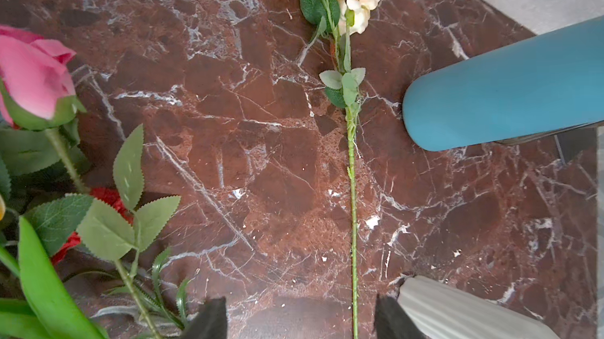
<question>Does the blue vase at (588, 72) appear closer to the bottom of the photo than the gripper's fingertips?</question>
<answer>No</answer>
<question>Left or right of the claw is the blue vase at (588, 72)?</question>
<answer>Right</answer>
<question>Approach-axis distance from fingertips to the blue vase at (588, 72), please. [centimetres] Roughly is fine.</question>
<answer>Around 15 centimetres</answer>
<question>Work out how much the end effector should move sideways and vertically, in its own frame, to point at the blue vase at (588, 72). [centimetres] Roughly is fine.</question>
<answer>Right: 22 centimetres, then up: 5 centimetres</answer>
